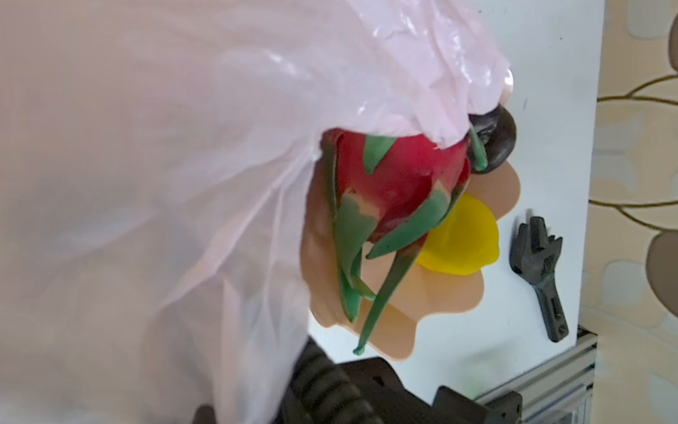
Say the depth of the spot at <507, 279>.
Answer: 59.9 centimetres
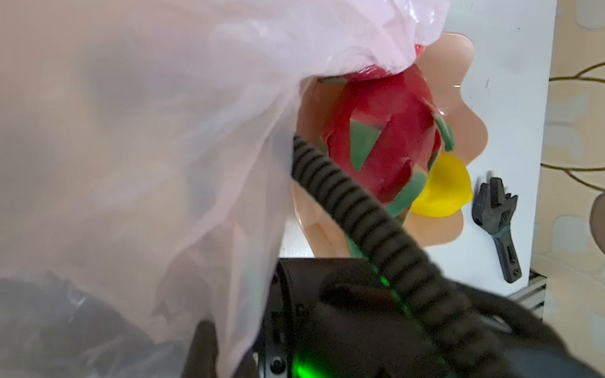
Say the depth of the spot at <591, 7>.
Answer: 64.5 centimetres
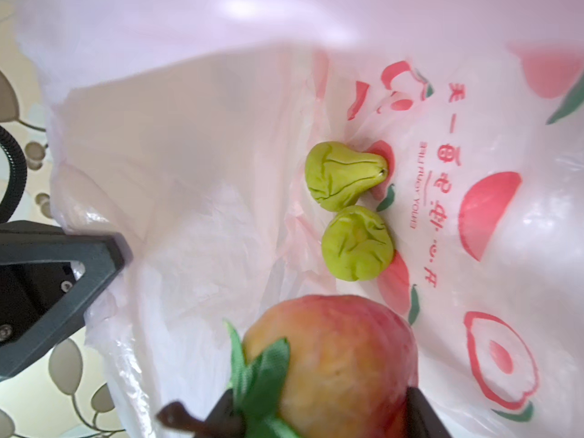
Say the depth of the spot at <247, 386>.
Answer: 7.8 centimetres
